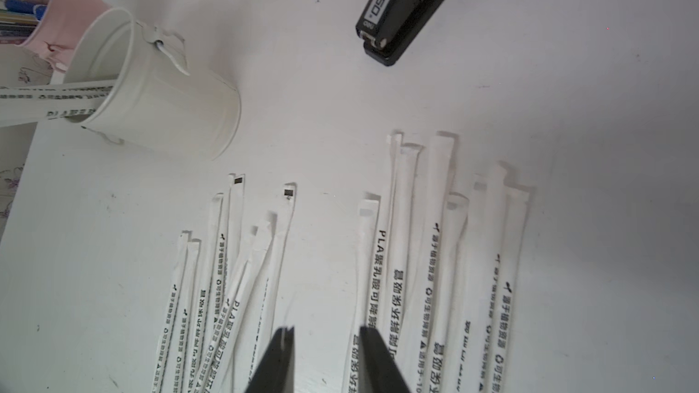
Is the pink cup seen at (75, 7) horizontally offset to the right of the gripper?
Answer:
Nope.
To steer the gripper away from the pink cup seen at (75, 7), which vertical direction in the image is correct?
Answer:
Down.
